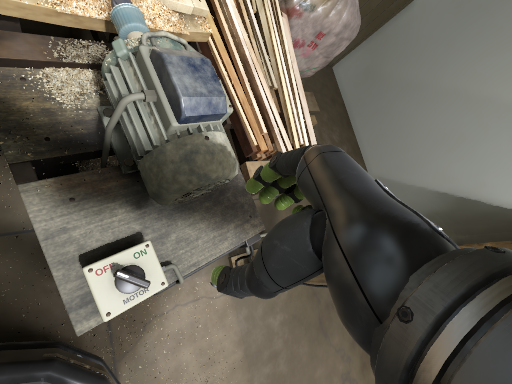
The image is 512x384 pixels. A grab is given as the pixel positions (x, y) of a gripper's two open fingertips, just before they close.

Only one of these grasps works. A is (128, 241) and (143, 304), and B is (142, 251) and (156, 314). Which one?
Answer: A

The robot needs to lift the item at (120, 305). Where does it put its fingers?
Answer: [[83, 298], [160, 260]]

